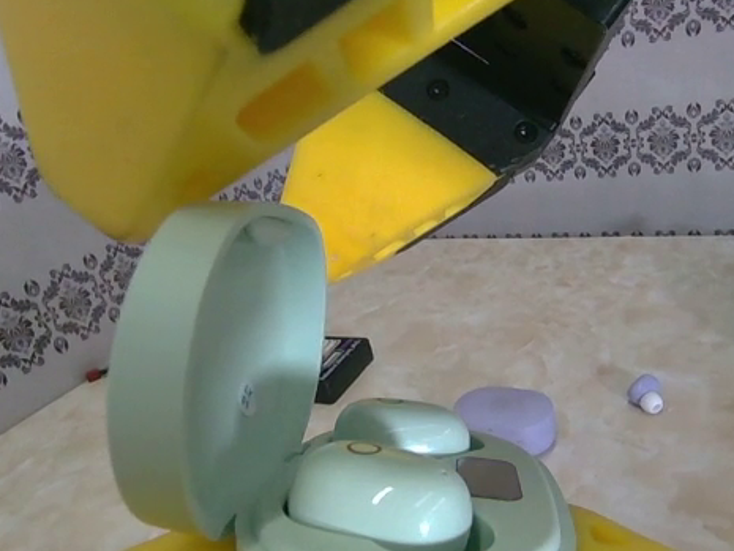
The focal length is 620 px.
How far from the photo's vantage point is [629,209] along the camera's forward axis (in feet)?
2.256

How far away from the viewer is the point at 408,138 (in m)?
0.169

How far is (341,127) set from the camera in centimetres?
17.1

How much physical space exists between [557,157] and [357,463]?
0.695 meters

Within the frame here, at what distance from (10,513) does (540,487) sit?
0.443 m

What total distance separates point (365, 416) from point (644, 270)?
502 mm

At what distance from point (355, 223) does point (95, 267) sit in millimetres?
501

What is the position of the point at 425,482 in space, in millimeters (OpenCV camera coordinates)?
(6, 22, 64)

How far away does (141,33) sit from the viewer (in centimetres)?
5.5

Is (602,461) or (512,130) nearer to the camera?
(512,130)

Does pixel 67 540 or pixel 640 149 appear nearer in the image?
pixel 67 540

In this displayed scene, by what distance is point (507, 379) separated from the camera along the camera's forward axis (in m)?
0.423

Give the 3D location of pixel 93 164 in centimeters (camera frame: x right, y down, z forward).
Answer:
(-2.9, -1.2, 6.9)

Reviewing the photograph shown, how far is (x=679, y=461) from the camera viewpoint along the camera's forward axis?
311mm

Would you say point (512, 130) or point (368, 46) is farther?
point (512, 130)

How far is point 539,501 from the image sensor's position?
0.072 m

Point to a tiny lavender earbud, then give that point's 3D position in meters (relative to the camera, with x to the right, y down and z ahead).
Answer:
(646, 395), at (0.164, 0.070, 0.351)

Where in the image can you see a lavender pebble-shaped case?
[509,417]

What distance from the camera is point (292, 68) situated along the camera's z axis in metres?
0.059
